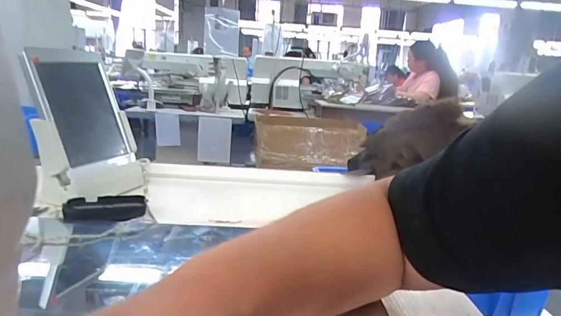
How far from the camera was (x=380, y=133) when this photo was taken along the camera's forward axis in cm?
85.9

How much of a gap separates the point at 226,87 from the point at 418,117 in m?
2.205

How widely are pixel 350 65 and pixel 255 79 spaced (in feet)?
2.212

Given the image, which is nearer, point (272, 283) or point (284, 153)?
point (272, 283)

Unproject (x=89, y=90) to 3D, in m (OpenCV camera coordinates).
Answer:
(-0.323, -0.114, 0.662)

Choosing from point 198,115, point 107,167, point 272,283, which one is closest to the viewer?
point 272,283

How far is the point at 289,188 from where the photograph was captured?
798mm

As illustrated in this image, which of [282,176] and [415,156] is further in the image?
[282,176]

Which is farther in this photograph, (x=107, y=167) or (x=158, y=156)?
(x=158, y=156)

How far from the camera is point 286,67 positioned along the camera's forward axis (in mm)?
2828

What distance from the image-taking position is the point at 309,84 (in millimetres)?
2847

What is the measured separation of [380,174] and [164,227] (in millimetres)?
446

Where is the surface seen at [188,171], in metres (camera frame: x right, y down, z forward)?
(-0.192, 0.029, 0.821)

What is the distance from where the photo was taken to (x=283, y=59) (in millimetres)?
2863

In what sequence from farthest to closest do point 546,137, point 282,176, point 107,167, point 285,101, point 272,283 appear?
1. point 285,101
2. point 282,176
3. point 107,167
4. point 546,137
5. point 272,283

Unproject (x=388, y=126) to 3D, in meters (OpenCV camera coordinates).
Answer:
(0.233, -0.069, 0.843)

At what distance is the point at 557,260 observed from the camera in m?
0.321

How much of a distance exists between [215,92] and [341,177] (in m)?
2.087

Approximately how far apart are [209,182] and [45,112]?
0.311 meters

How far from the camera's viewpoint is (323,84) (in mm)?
2715

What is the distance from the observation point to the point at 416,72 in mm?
2683

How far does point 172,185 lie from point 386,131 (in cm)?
46.0

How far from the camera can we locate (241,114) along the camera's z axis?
2.674 m
